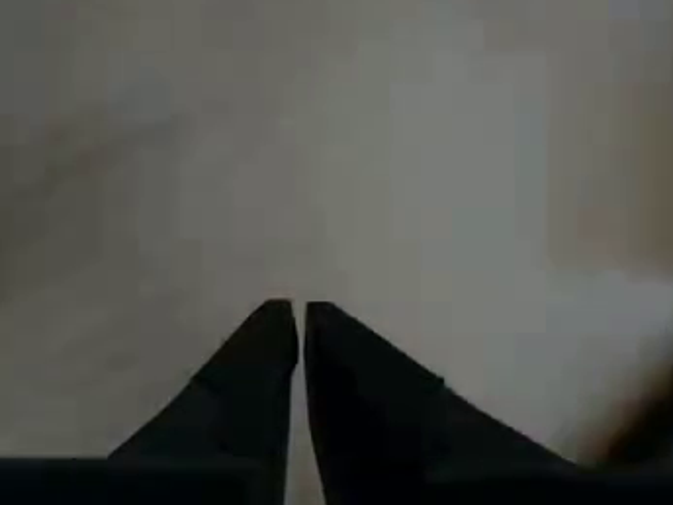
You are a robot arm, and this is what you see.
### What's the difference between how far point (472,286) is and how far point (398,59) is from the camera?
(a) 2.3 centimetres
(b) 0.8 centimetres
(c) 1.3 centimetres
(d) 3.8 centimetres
d

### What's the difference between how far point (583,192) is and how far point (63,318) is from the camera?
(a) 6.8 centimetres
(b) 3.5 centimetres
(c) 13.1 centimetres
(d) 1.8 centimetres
c

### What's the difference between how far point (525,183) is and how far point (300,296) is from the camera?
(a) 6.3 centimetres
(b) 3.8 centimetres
a

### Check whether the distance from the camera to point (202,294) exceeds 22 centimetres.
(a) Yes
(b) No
b

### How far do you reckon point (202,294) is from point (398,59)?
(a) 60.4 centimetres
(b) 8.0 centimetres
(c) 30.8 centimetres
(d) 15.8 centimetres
b

